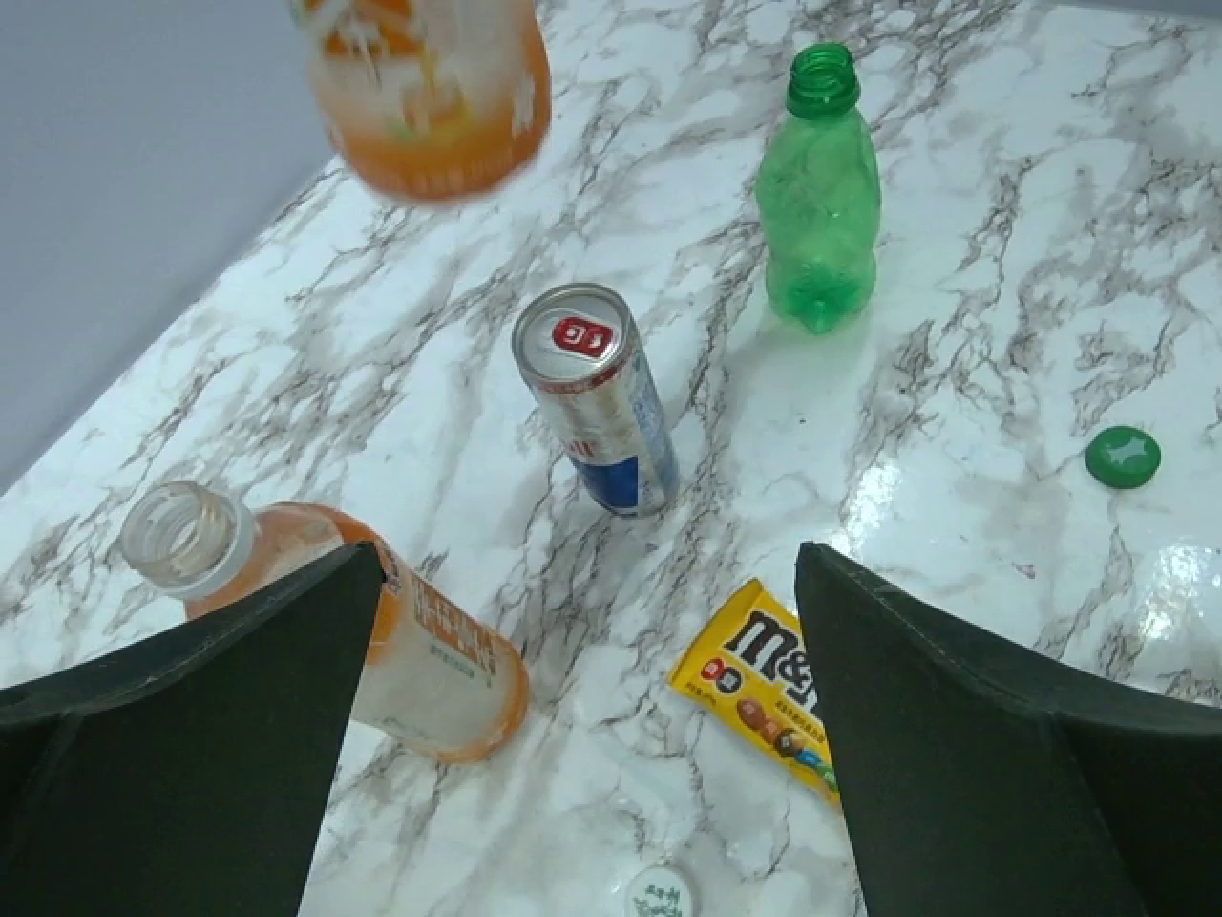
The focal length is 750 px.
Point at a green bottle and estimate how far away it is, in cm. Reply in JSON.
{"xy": [816, 186], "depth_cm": 35.0}
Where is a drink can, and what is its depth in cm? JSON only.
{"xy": [579, 354], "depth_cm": 30.4}
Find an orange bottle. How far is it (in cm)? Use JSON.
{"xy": [430, 86], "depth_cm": 17.5}
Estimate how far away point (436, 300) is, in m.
0.523
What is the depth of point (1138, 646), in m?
0.328
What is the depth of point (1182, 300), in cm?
40.0
